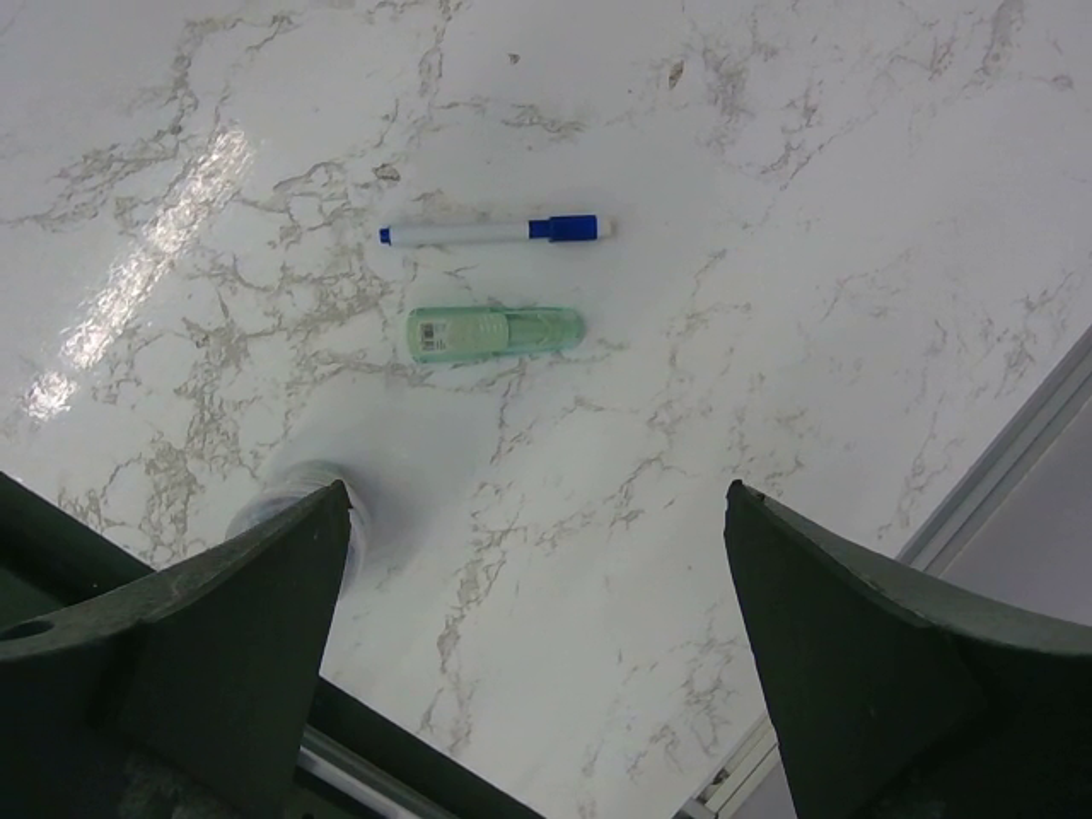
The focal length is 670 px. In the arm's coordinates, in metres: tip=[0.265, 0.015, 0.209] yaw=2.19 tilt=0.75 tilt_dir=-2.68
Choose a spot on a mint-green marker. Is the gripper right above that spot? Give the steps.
Mint-green marker: at (446, 333)
Where the gripper would land: (480, 401)
Error right in the image ≈ -0.016 m
Error up in the image ≈ 0.035 m
Image right, in the arm's axes = (cos(yaw), sin(yaw)) = (cos(2.19), sin(2.19)) = (-0.580, 0.814)
Image up, in the arm's axes = (-sin(yaw), cos(yaw)) = (-0.814, -0.580)
Move = error right * image right + error up * image up = -0.016 * (-0.580, 0.814) + 0.035 * (-0.814, -0.580) = (-0.019, -0.033) m
Goal = tip + move = (0.265, 0.015) + (-0.019, -0.033) = (0.246, -0.018) m
Distance to move = sqrt((-0.019)^2 + (-0.033)^2) = 0.038 m
Lined up (within 0.02 m)? 0.038 >= 0.02, so no
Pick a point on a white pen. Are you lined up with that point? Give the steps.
White pen: at (555, 229)
Where the gripper would land: (480, 401)
Error right in the image ≈ 0.037 m
Error up in the image ≈ 0.085 m
Image right, in the arm's axes = (cos(yaw), sin(yaw)) = (cos(2.19), sin(2.19)) = (-0.580, 0.814)
Image up, in the arm's axes = (-sin(yaw), cos(yaw)) = (-0.814, -0.580)
Move = error right * image right + error up * image up = 0.037 * (-0.580, 0.814) + 0.085 * (-0.814, -0.580) = (-0.091, -0.019) m
Goal = tip + move = (0.265, 0.015) + (-0.091, -0.019) = (0.174, -0.004) m
Distance to move = sqrt((-0.091)^2 + (-0.019)^2) = 0.093 m
Lined up (within 0.02 m)? 0.093 >= 0.02, so no
